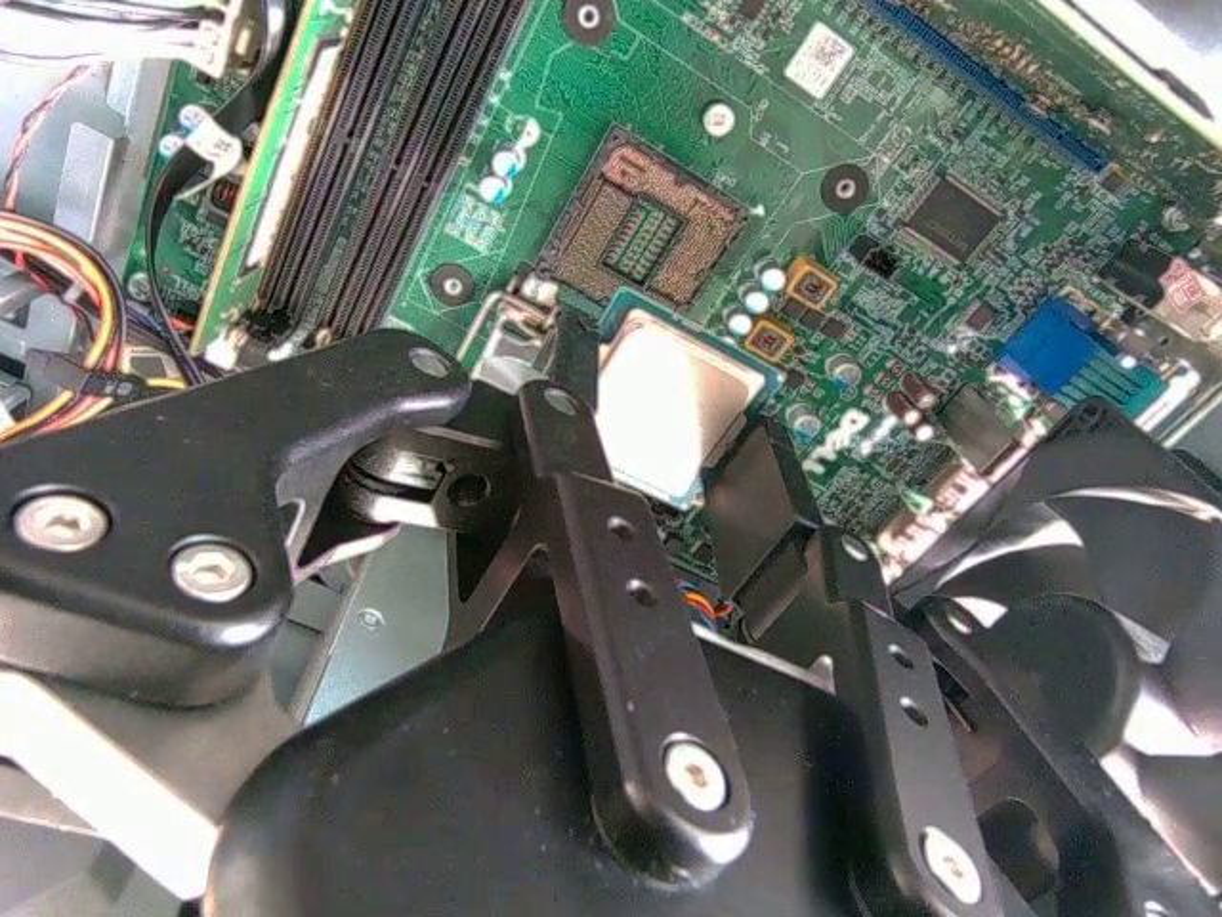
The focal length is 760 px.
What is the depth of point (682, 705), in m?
0.068
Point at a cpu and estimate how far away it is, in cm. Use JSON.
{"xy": [669, 400], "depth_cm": 15.1}
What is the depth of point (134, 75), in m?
0.191
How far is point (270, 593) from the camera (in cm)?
6.4
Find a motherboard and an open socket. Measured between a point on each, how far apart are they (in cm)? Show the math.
Motherboard: at (917, 115), depth: about 18.4 cm
Open socket: at (640, 230), depth: about 19.8 cm
Difference across the image: about 7.2 cm
Depth difference = 19.8 - 18.4 = 1.4 cm
Total distance = sqrt(difference across the image^2 + depth difference^2) = sqrt(7.2^2 + 1.4^2) = 7.3 cm
